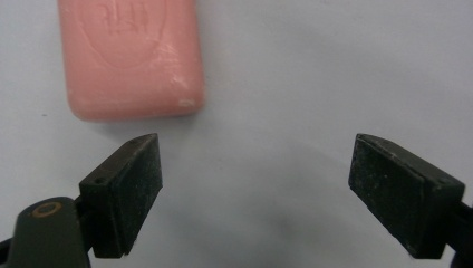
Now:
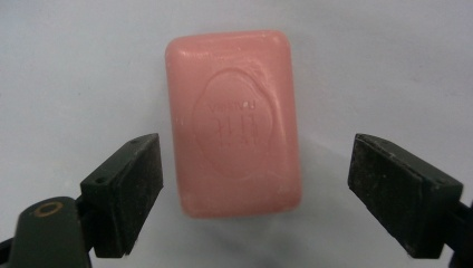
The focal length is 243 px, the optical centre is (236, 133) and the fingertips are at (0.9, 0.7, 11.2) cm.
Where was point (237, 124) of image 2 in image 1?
[126, 11]
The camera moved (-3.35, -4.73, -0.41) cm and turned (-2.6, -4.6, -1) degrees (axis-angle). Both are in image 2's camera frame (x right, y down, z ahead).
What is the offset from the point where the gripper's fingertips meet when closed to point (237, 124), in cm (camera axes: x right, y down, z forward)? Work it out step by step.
Match in image 1: (126, 11)
Lens distortion: small
Corrected for the turn = (126, 11) rotated by (2.6, 4.6, 1) degrees = (149, -1)
Shift in y = -1 − 124 = -125 px
Pixels from centre = -1 − 133 = -134 px
Depth = (focal length × move down − pixels from centre × move ahead) / shift = (243 × (-4.73) − (-134) × (-0.41)) / (-125) = (-1149.39 − 54.94) / (-125) = -1204.33 / (-125) = 9.6 cm
Right of the camera = (x − centre x) × depth / focal length = (237 − 236) × 9.6 / 243 = 0.0 cm
Down from the camera = (y − centre y) × depth / focal length = (124 − 133) × 9.6 / 243 = -0.4 cm
From the fingertips = (right, down, depth) − fingertips = (0.0, -0.4, 9.6) − (0.9, 0.7, 11.2) = (-0.9, -1.1, -1.6) cm
Would closing now pinch that exact spot? maybe
